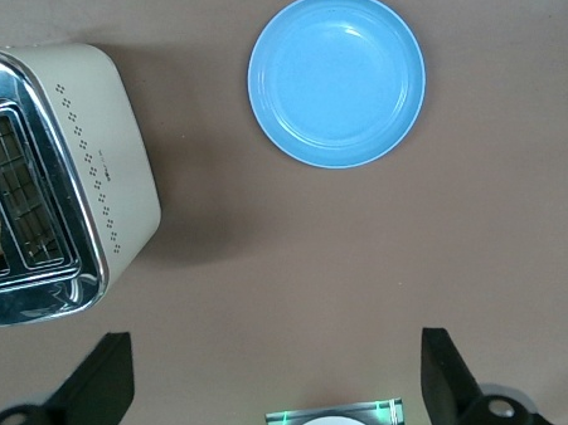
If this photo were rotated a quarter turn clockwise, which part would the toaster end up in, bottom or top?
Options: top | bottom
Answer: top
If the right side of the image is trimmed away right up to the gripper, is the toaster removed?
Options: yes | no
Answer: no
